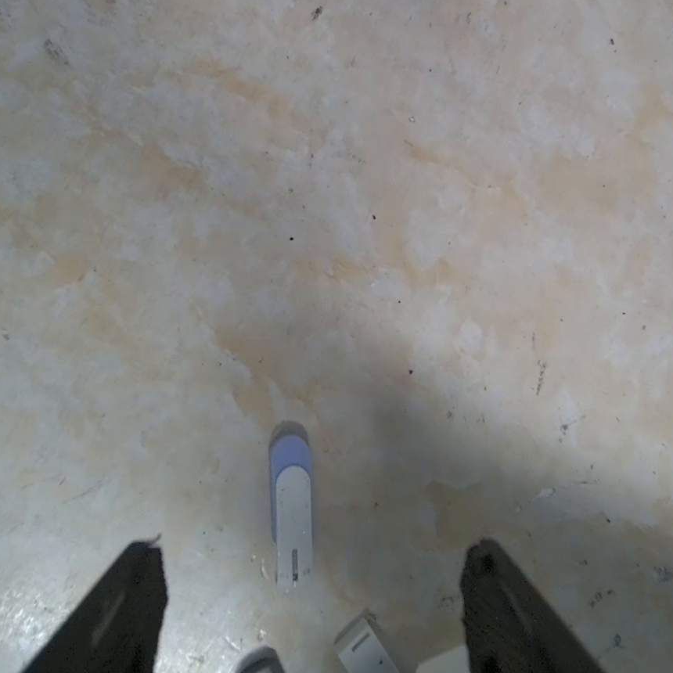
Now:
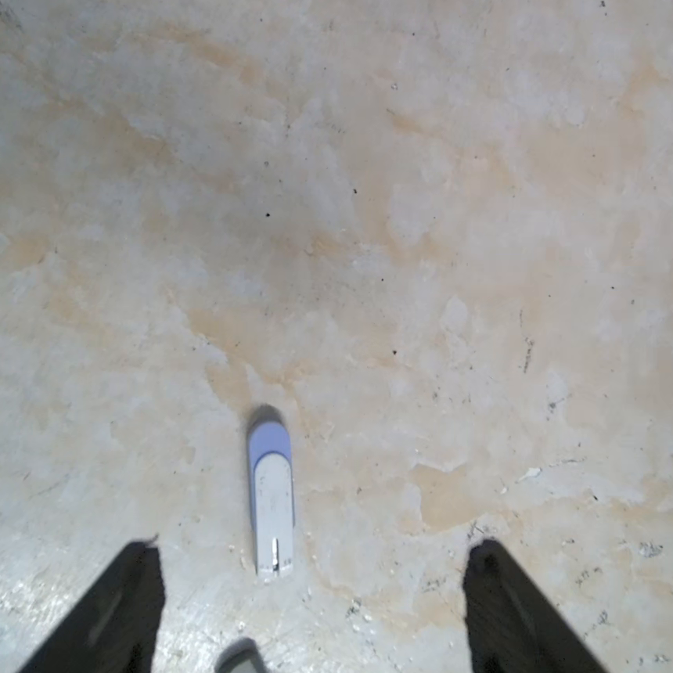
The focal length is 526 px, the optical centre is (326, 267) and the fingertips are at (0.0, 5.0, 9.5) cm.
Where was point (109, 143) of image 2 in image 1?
[146, 171]
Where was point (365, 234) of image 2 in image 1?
[383, 258]
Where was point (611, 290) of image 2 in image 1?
[622, 316]
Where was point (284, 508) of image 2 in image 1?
[303, 520]
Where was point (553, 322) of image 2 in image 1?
[565, 346]
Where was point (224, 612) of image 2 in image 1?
[244, 620]
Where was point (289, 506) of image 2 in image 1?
[308, 518]
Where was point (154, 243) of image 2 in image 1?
[185, 264]
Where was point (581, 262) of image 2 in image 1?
[593, 288]
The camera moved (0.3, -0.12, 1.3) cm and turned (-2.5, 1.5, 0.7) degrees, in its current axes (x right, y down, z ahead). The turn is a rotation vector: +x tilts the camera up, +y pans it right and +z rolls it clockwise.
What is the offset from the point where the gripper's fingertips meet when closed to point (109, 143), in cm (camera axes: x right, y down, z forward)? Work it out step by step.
In image 1: (146, 171)
Lens distortion: small
Corrected for the turn = (146, 171) rotated by (2.5, -1.5, -0.7) degrees = (127, 148)
Shift in x = 127 - 109 = 18 px
Pixels from centre = 127 - 326 = -199 px
Depth = (focal length * move right - pixels from centre * move ahead) / shift = (526 * 0.3 - (-199) * 1.3) / 18 = (157.8 - (-258.7)) / 18 = 416.5 / 18 = 23.1 cm
Right of the camera: about -9.5 cm
Down from the camera: about -5.1 cm
From the fingertips = (right, down, depth) - fingertips = (-9.5, -5.1, 23.1) - (0.0, 5.0, 9.5) = (-9.5, -10.1, 13.6) cm
Would closing now pinch that exact spot? no
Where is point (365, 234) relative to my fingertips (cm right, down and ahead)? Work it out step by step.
In image 1: (383, 258)
Lens distortion: small
Corrected for the turn = (383, 258) rotated by (2.5, -1.5, -0.7) degrees = (369, 234)
Shift in x = 369 - 365 = 4 px, too small to triangulate
Depth by eye: about 25.0 cm
Right of the camera = (x - centre x) * depth / focal length = (365 - 326) * 25.0 / 526 = 1.9 cm
Down from the camera = (y - centre y) * depth / focal length = (234 - 267) * 25.0 / 526 = -1.6 cm
From the fingertips = (right, down, depth) - fingertips = (1.9, -1.6, 25.0) - (0.0, 5.0, 9.5) = (1.9, -6.6, 15.5) cm
Would closing now pinch that exact spot? no
